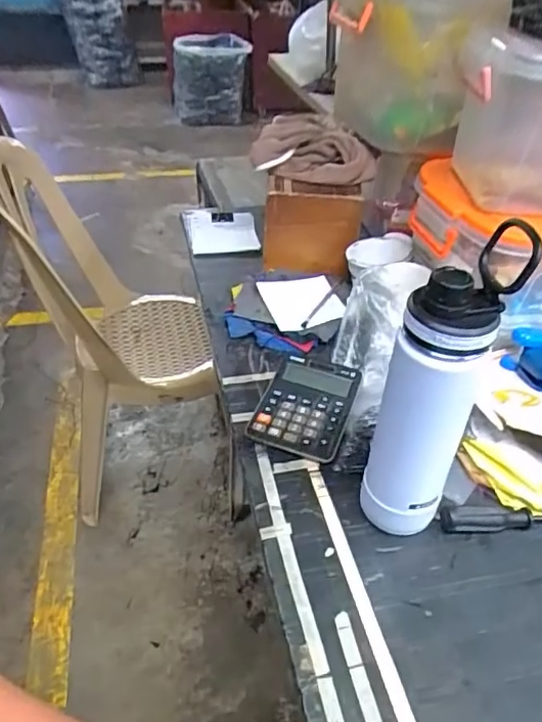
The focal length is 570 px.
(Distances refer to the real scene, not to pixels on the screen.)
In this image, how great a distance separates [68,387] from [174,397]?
894 mm

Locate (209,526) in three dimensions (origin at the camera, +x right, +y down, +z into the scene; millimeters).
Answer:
(-157, 420, 1450)

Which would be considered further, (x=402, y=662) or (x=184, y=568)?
(x=184, y=568)

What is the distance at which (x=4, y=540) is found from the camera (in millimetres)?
1444

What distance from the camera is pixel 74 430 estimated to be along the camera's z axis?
1.730 m

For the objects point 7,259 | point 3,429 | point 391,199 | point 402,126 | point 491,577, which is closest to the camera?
point 491,577

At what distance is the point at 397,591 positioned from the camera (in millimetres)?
510

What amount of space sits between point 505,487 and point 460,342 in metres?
0.253

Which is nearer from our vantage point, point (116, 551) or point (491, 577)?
point (491, 577)

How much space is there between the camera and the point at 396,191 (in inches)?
40.10

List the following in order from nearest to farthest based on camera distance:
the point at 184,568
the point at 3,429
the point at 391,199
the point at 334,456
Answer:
the point at 334,456 → the point at 391,199 → the point at 184,568 → the point at 3,429

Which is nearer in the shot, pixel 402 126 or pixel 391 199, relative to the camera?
pixel 402 126

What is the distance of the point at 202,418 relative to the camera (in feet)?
5.777

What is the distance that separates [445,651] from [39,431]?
5.061ft

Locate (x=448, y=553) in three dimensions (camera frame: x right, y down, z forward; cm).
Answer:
(16.7, 18.1, 53.7)

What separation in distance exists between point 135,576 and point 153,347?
0.545m

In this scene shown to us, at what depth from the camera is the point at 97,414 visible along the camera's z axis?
4.338ft

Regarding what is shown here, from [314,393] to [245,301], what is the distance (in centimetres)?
22.0

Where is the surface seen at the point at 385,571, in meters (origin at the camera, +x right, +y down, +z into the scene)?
(0.105, 0.194, 0.526)

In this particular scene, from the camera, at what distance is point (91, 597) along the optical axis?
1295mm

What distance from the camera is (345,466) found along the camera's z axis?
1.985ft

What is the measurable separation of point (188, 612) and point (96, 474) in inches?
16.12

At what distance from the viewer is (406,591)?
510mm
